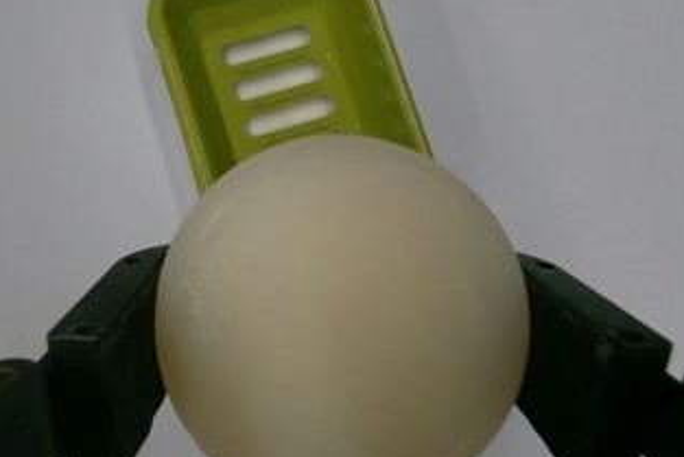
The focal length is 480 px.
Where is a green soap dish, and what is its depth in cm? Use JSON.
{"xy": [282, 71], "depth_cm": 21.9}
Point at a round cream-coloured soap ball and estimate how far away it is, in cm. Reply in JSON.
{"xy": [344, 307], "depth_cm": 7.2}
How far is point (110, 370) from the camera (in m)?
0.066
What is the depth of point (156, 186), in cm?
22.1
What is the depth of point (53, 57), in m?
0.226
